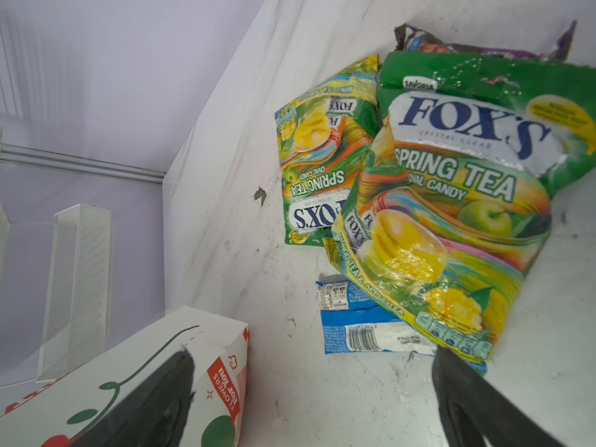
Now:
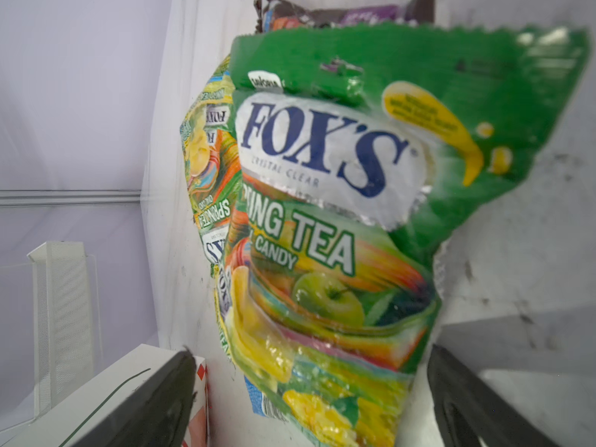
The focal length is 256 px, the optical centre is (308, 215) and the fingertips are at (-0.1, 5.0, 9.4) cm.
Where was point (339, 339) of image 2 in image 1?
[489, 246]
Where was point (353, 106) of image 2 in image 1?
[504, 106]
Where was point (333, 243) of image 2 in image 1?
[499, 182]
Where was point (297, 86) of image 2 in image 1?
[453, 90]
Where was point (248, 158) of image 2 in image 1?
[413, 131]
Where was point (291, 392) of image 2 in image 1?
[435, 290]
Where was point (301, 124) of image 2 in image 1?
[469, 112]
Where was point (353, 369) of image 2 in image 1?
[493, 268]
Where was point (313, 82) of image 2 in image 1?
[470, 89]
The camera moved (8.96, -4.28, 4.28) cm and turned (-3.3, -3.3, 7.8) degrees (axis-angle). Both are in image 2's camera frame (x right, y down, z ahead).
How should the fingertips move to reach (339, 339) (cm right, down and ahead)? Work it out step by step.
Match in image 1: (489, 246)
Lens distortion: small
Corrected for the turn = (489, 246) rotated by (3.3, 3.3, -7.8) degrees = (513, 205)
Shift in x = 513 - 339 = 174 px
Pixels from centre = 513 - 308 = 205 px
Depth = (focal length * move right - pixels from centre * move ahead) / shift = (256 * 8.96 - 205 * 4.28) / 174 = (2293.76 - 877.4) / 174 = 1416.36 / 174 = 8.1 cm
Right of the camera ~ 1.0 cm
Down from the camera ~ 3.7 cm
Offset = (right, down, depth) - fingertips = (1.0, 3.7, 8.1) - (-0.1, 5.0, 9.4) = (1.1, -1.3, -1.3) cm
Between the fingers? no
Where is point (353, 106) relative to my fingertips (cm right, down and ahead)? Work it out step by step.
Match in image 1: (504, 106)
Lens distortion: small
Corrected for the turn = (504, 106) rotated by (3.3, 3.3, -7.8) degrees = (516, 53)
Shift in x = 516 - 353 = 163 px
Pixels from centre = 516 - 308 = 208 px
Depth = (focal length * move right - pixels from centre * move ahead) / shift = (256 * 8.96 - 208 * 4.28) / 163 = (2293.76 - 890.24) / 163 = 1403.52 / 163 = 8.6 cm
Right of the camera ~ 1.5 cm
Down from the camera ~ -3.4 cm
Offset = (right, down, depth) - fingertips = (1.5, -3.4, 8.6) - (-0.1, 5.0, 9.4) = (1.6, -8.4, -0.8) cm
Between the fingers? no
